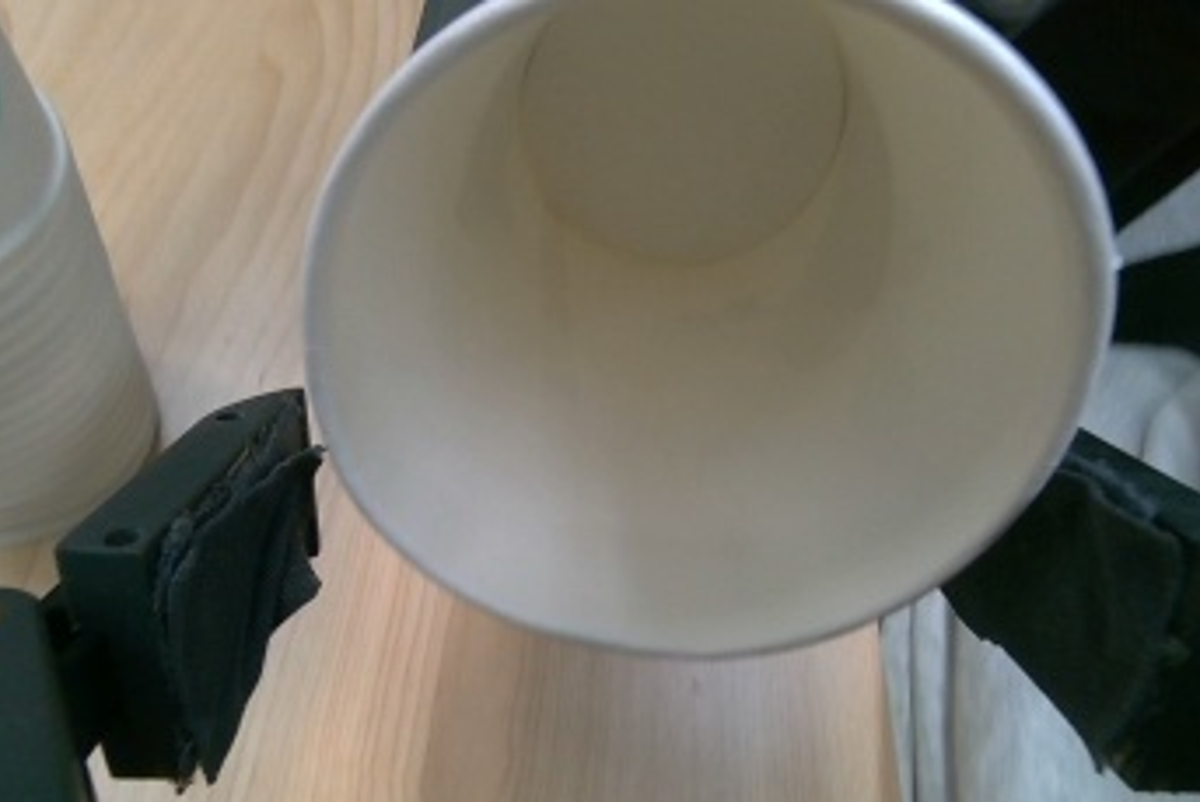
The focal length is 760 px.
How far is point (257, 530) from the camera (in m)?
0.083
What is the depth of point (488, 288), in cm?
10.0
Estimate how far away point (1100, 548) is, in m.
0.073
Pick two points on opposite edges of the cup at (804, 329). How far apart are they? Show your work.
Real span ≈ 6.8 cm
Endpoints: (306, 329), (1107, 329)
Apparent span = 1107 - 306 = 801 px
